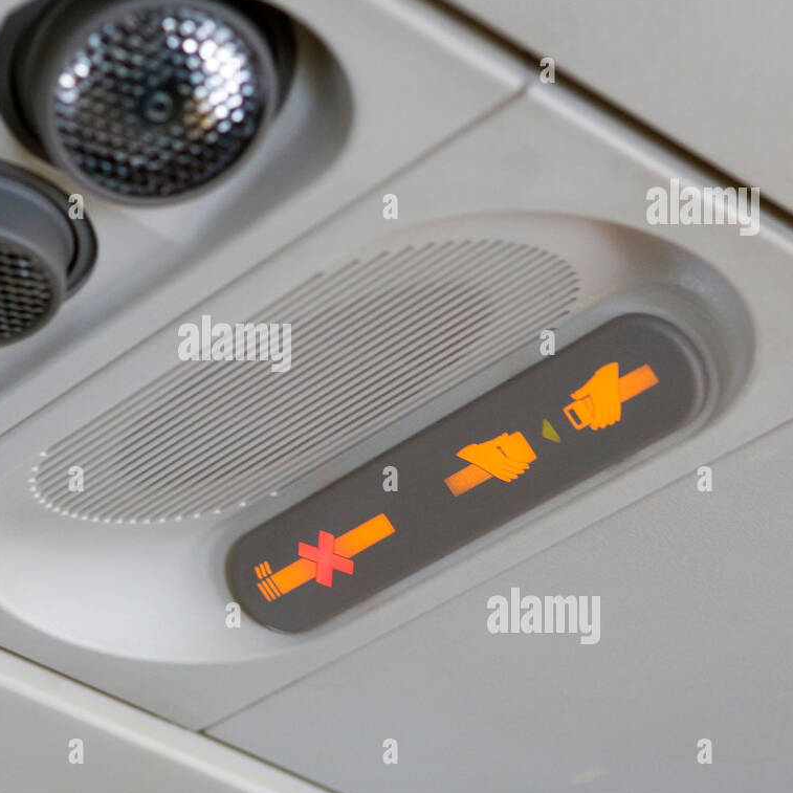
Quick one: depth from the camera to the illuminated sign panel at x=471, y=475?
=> 40.6 cm
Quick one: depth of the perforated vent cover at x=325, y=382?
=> 39.7 cm
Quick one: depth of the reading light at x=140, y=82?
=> 32.0 cm
